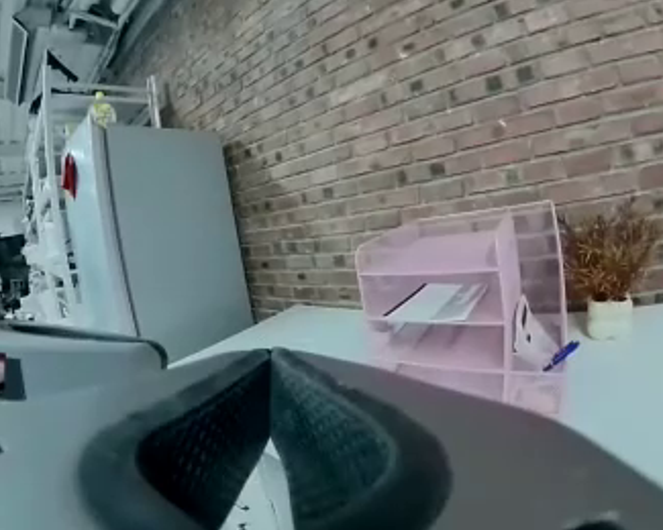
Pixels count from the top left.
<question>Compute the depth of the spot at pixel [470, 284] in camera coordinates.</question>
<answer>59.0 centimeters.</answer>
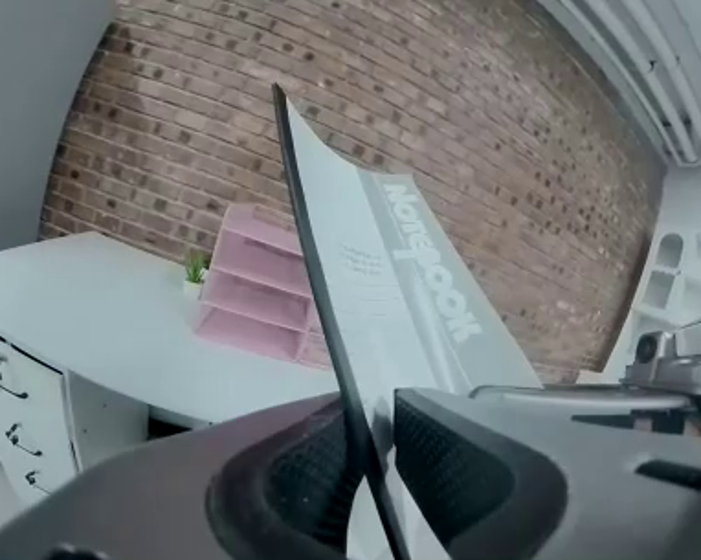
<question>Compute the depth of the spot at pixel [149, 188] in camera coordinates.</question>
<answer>77.6 centimeters.</answer>
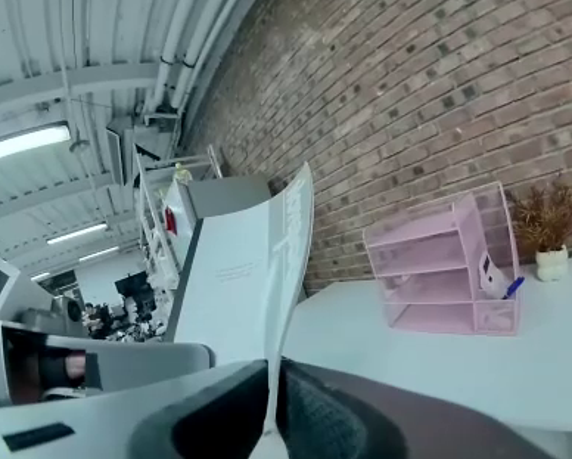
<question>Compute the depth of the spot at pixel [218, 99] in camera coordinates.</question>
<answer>162.5 centimeters.</answer>
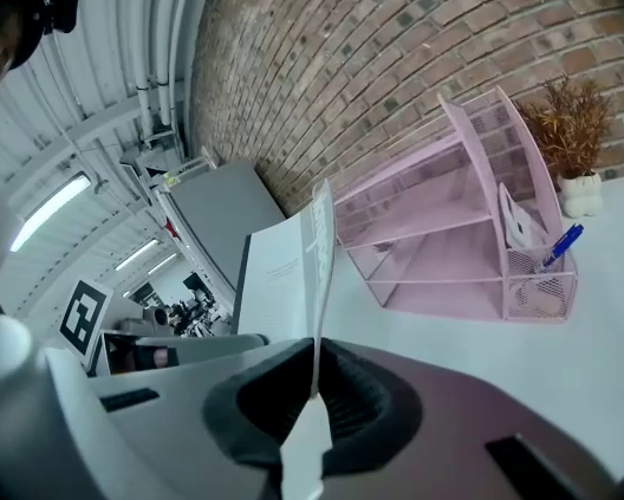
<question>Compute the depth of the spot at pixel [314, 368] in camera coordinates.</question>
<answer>9.9 centimeters.</answer>
